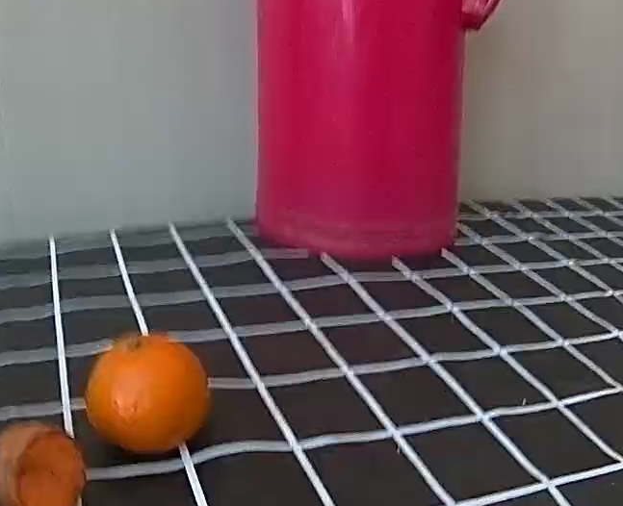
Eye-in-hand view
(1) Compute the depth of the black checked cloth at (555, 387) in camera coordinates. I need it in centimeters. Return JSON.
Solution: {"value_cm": 29.6}
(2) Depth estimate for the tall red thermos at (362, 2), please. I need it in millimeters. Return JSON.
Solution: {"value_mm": 390}
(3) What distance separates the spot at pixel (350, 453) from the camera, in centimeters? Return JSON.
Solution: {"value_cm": 24.3}
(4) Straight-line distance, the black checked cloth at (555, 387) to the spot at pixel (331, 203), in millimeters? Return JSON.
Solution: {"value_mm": 179}
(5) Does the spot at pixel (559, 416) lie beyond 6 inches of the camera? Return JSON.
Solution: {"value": true}
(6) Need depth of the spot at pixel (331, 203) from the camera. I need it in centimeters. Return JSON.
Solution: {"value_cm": 42.4}
